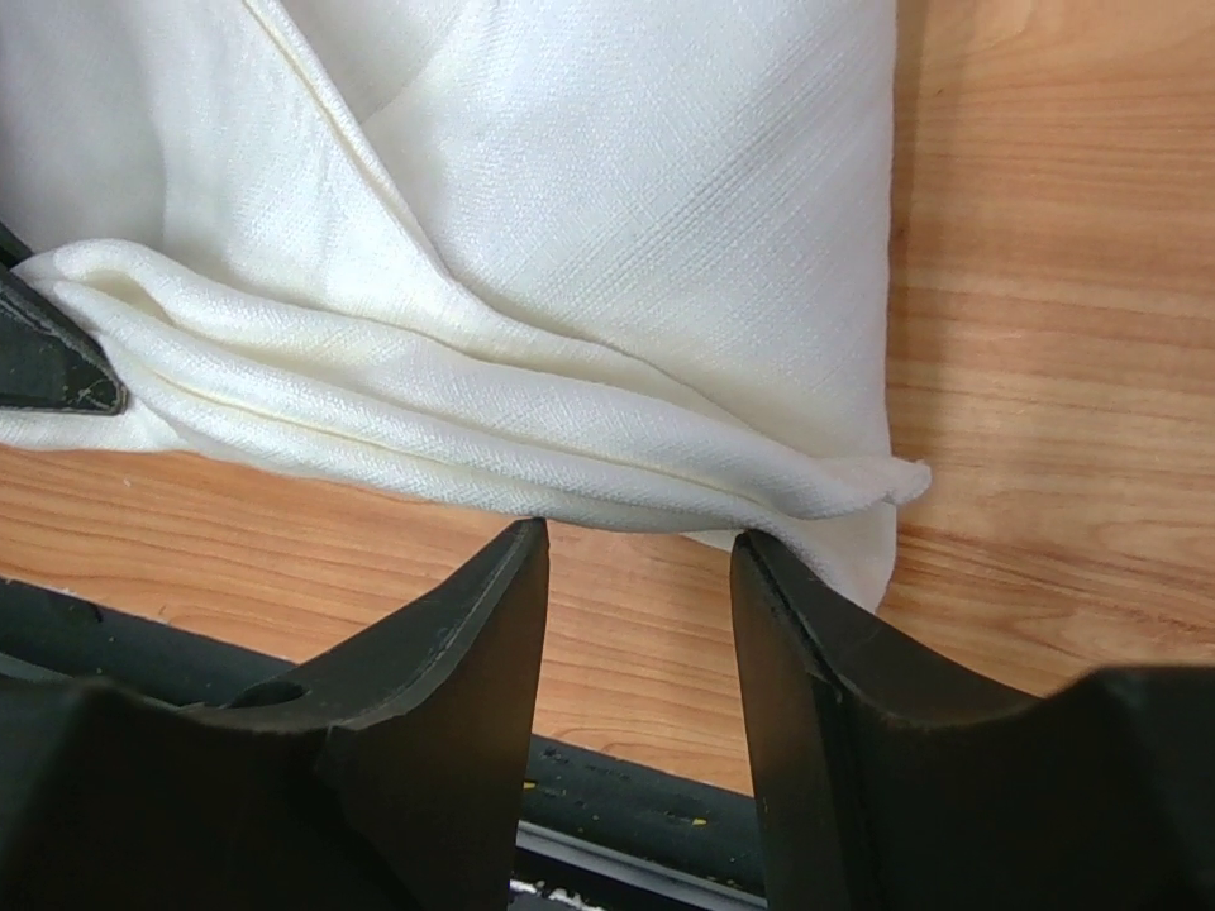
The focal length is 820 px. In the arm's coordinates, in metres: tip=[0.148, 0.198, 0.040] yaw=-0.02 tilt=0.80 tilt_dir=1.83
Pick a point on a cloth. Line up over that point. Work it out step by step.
Cloth: pixel (463, 238)
Spot straight below the gripper: (640, 544)
Gap right in the image ≈ -0.038 m
Gap up in the image ≈ 0.058 m
Image right, in the arm's axes = (cos(yaw), sin(yaw)) = (cos(-0.02), sin(-0.02)) = (1.000, -0.020)
Image up, in the arm's axes = (-sin(yaw), cos(yaw)) = (0.020, 1.000)
Move = gap right × image right + gap up × image up = -0.038 × (1.000, -0.020) + 0.058 × (0.020, 1.000) = (-0.037, 0.059) m
Target = tip + move = (0.148, 0.198) + (-0.037, 0.059) = (0.111, 0.257) m
Length of the move = √((-0.037)² + 0.059²) = 0.070 m
Lined up already (within 0.02 m)? 0.070 ≥ 0.02, so no
